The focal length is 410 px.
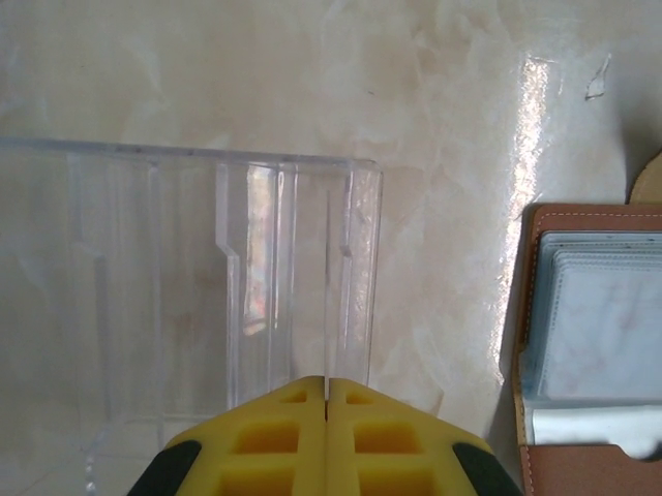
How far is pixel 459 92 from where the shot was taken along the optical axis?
0.152 m

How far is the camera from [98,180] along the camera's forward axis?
0.486 ft

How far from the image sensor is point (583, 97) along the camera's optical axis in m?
0.155

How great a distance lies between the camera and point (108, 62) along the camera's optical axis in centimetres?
14.2

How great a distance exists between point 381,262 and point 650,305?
0.344 feet

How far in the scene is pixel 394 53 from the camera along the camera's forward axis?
14.8 centimetres

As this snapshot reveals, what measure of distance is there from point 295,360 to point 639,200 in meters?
0.153

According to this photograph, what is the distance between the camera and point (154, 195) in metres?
0.150

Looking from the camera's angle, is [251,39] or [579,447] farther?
[579,447]

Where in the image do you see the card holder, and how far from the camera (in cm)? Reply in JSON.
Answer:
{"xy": [595, 341], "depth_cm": 15.6}

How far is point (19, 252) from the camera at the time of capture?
0.494ft

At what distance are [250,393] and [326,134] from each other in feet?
0.351

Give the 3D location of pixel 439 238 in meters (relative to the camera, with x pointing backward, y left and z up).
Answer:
(-0.161, -0.045, 0.005)

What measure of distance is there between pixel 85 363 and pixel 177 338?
0.038m

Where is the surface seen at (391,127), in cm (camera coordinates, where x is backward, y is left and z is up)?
(-15.2, -2.5, 4.6)

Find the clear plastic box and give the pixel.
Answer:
(207, 280)

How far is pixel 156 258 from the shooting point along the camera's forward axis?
0.506 feet
